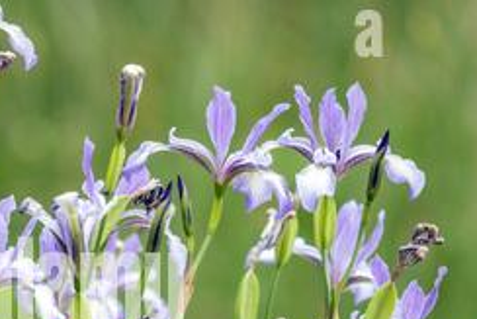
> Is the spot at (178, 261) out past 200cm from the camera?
no
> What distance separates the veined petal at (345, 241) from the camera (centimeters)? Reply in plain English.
As far as I can tell, the veined petal at (345, 241) is 101.0cm from the camera.
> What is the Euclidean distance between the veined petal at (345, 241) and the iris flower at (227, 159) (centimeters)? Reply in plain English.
distance from the veined petal at (345, 241) to the iris flower at (227, 159) is roughly 6.4cm
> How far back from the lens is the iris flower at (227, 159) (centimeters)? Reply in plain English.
The estimated depth of the iris flower at (227, 159) from the camera is 99.5cm.
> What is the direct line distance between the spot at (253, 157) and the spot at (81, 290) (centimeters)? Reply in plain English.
As the crow flies, the spot at (253, 157) to the spot at (81, 290) is 10.0cm.
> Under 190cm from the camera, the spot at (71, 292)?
yes
